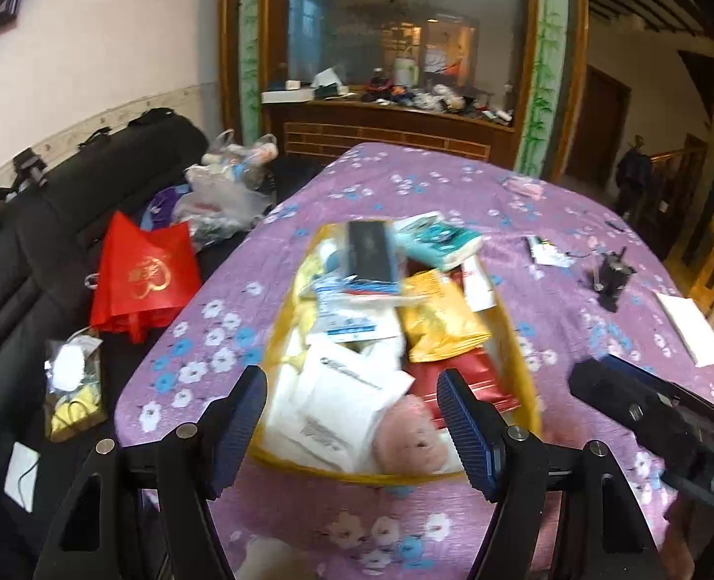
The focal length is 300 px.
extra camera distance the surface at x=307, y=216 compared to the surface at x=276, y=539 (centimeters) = 29
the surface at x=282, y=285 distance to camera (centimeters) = 31
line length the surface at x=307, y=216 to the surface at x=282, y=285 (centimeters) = 15
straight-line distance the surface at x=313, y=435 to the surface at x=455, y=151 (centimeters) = 132
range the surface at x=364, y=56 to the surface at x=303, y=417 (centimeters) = 157
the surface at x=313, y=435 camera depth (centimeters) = 17
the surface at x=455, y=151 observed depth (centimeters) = 119
